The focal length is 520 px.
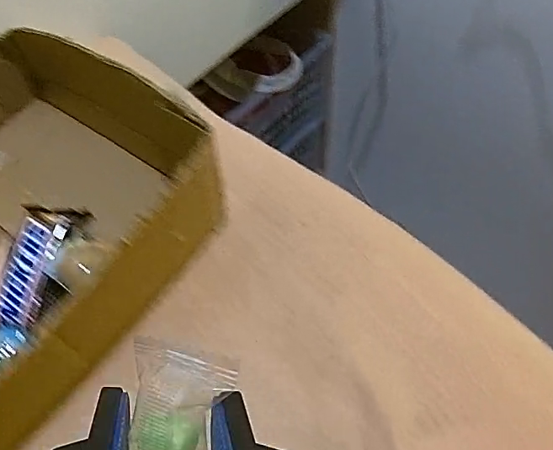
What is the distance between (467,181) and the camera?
0.74 m

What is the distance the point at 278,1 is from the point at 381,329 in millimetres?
417

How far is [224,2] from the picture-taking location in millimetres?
455

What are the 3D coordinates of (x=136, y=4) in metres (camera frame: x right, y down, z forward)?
(-0.102, -0.176, 0.372)

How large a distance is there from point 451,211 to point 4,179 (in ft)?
2.31

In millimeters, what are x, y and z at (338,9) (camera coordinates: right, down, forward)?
(96, -295, 671)

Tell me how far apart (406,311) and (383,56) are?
54.3 centimetres

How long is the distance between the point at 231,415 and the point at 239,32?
461 mm

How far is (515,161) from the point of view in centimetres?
64.5

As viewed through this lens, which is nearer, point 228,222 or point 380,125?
point 228,222

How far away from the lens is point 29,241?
21.4cm

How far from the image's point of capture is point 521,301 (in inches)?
32.23

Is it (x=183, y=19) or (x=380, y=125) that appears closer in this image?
(x=183, y=19)

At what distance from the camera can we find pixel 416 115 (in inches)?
28.61

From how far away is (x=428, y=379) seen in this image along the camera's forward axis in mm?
208

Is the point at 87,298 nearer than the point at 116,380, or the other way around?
the point at 87,298

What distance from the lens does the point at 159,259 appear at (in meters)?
0.21

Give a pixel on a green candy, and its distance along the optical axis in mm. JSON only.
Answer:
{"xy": [172, 427], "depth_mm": 117}

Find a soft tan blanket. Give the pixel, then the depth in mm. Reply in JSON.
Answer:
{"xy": [397, 332], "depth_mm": 219}
